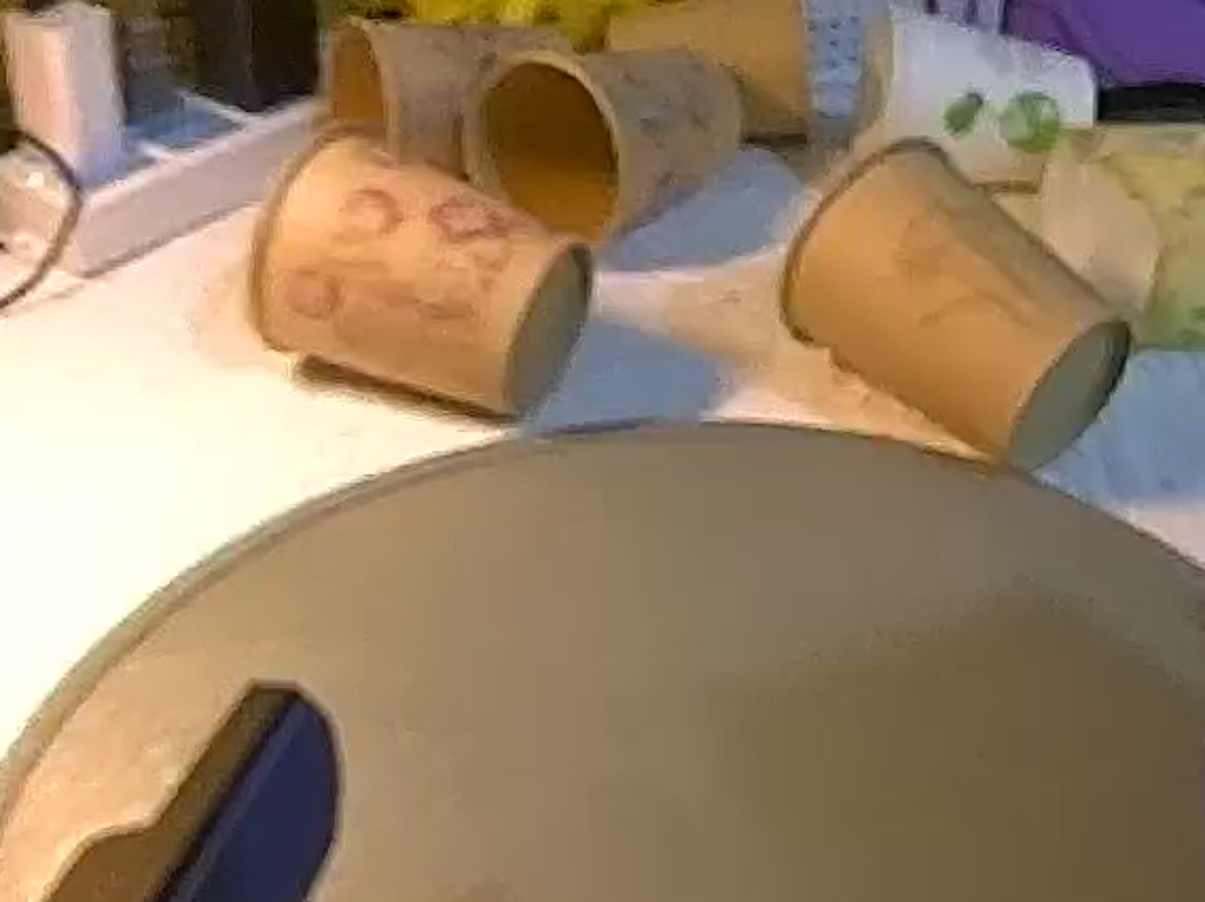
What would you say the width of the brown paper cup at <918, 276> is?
about 58 mm
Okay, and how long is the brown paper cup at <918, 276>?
about 97 mm
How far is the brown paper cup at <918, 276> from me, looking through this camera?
about 348 mm
